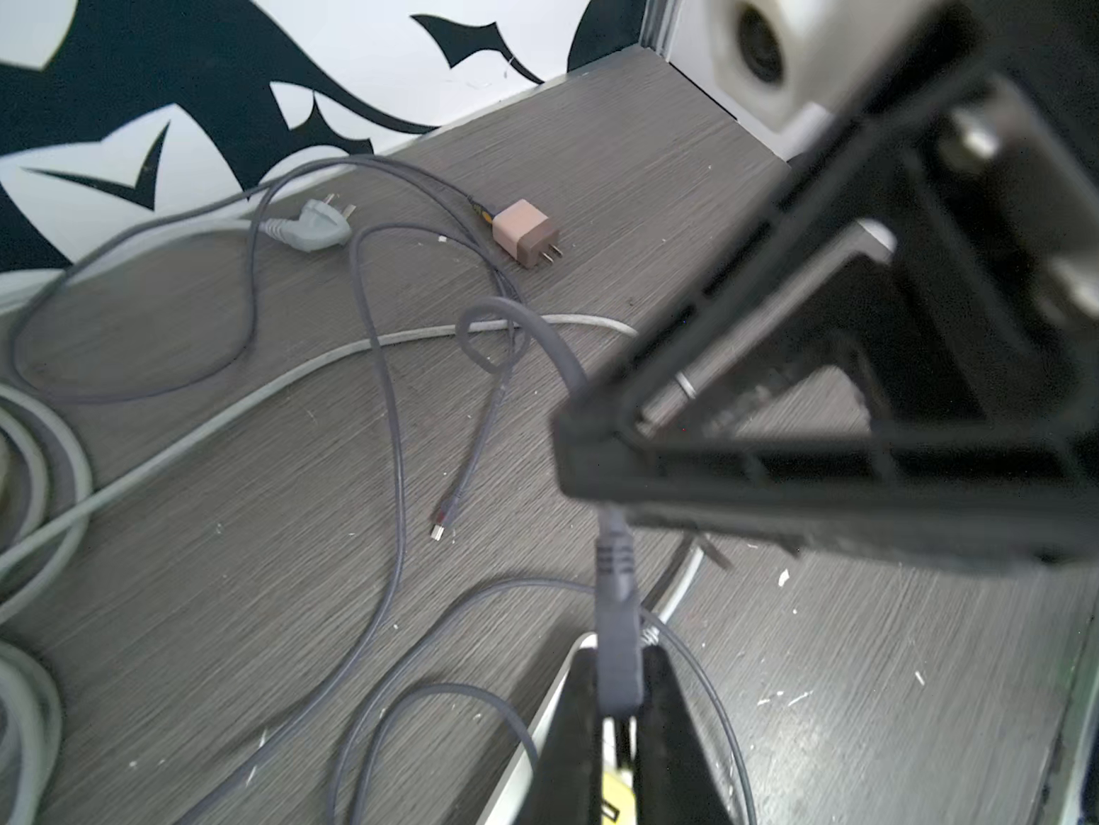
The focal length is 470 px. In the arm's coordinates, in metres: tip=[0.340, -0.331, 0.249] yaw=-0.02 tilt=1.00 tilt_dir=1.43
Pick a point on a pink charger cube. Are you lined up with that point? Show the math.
Pink charger cube: at (521, 231)
Spot straight below the gripper: (612, 678)
Error right in the picture ≈ -0.044 m
Error up in the picture ≈ 0.329 m
Picture right, in the arm's axes = (cos(yaw), sin(yaw)) = (cos(-0.02), sin(-0.02)) = (1.000, -0.020)
Picture up, in the arm's axes = (-sin(yaw), cos(yaw)) = (0.020, 1.000)
Move = error right × picture right + error up × picture up = -0.044 × (1.000, -0.020) + 0.329 × (0.020, 1.000) = (-0.037, 0.330) m
Goal = tip + move = (0.340, -0.331) + (-0.037, 0.330) = (0.303, -0.001) m
Length of the move = √((-0.037)² + 0.330²) = 0.332 m
Lined up (within 0.02 m)? 0.332 ≥ 0.02, so no
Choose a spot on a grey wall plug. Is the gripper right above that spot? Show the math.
Grey wall plug: at (308, 225)
Spot straight below the gripper: (612, 678)
Error right in the picture ≈ -0.206 m
Error up in the picture ≈ 0.301 m
Picture right, in the arm's axes = (cos(yaw), sin(yaw)) = (cos(-0.02), sin(-0.02)) = (1.000, -0.020)
Picture up, in the arm's axes = (-sin(yaw), cos(yaw)) = (0.020, 1.000)
Move = error right × picture right + error up × picture up = -0.206 × (1.000, -0.020) + 0.301 × (0.020, 1.000) = (-0.200, 0.305) m
Goal = tip + move = (0.340, -0.331) + (-0.200, 0.305) = (0.140, -0.026) m
Length of the move = √((-0.200)² + 0.305²) = 0.365 m
Lined up (within 0.02 m)? 0.365 ≥ 0.02, so no
